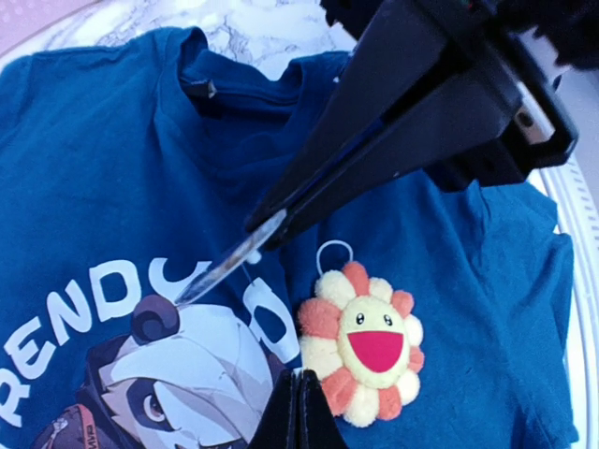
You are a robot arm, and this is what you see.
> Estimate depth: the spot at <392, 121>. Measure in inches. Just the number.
3.0
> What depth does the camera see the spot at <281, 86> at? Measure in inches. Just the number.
7.4
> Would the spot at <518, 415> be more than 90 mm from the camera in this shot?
Yes.
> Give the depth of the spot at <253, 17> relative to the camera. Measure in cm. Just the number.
25.3
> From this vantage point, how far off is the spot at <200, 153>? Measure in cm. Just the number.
16.8
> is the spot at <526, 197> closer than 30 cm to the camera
Yes.
